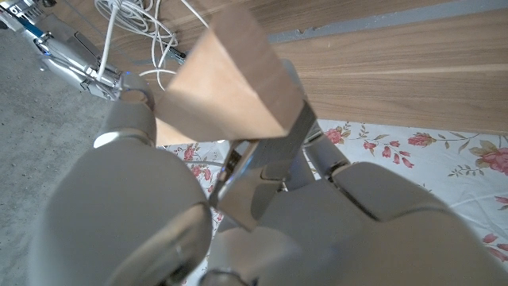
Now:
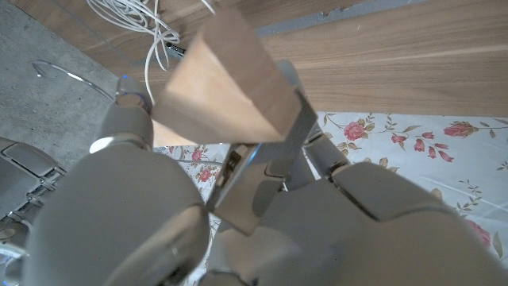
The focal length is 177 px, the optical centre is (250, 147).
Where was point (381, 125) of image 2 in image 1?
[356, 132]
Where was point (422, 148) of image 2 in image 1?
[389, 155]
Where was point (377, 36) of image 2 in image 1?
[345, 53]
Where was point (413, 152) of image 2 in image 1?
[380, 158]
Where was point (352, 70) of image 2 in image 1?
[328, 81]
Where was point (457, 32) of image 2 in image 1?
[407, 55]
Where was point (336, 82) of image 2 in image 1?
[315, 91]
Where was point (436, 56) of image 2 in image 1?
[394, 74]
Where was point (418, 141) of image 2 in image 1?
[386, 148]
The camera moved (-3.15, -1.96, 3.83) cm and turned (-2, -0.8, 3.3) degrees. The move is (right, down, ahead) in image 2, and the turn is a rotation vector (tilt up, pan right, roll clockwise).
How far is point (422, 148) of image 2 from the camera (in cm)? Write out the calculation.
Same point in image 1: (389, 155)
Lens distortion: small
Corrected for the turn = (389, 155) rotated by (2, 0.8, -3.3) degrees = (393, 141)
Shift in x = 393 - 422 = -29 px
Pixels from centre = 393 - 250 = 143 px
Depth = (focal length * move right - pixels from centre * move ahead) / shift = (177 * (-3.15) - 143 * 3.83) / (-29) = (-557.55 - 547.69) / (-29) = -1105.24 / (-29) = 38.1 cm
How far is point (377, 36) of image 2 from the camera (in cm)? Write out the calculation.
Same point in image 1: (345, 53)
Lens distortion: small, but non-square pixels can throw off triangulation
Depth: about 28.4 cm
